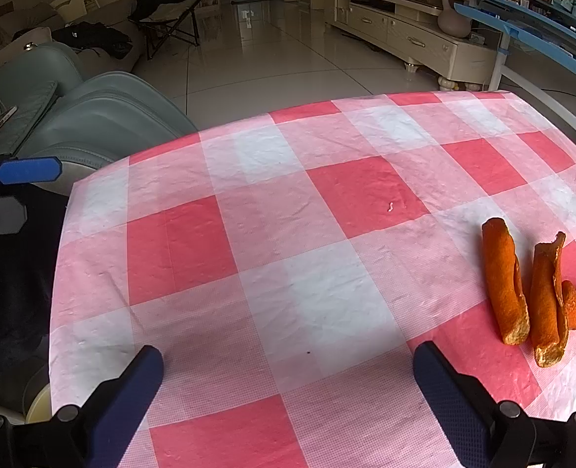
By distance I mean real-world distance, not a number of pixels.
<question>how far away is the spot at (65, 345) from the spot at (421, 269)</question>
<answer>18 cm</answer>
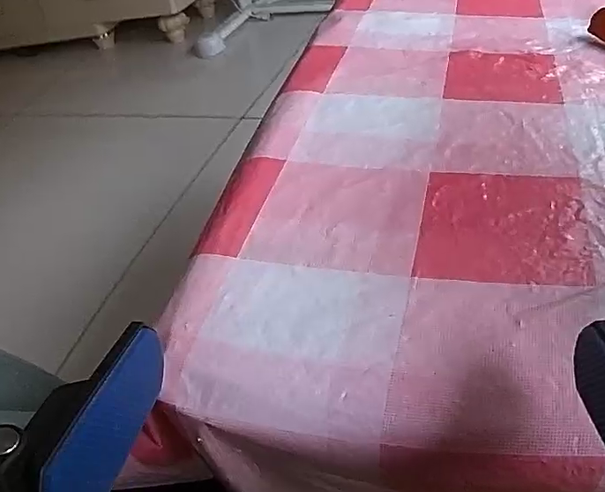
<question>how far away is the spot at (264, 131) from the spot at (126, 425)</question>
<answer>16 cm</answer>
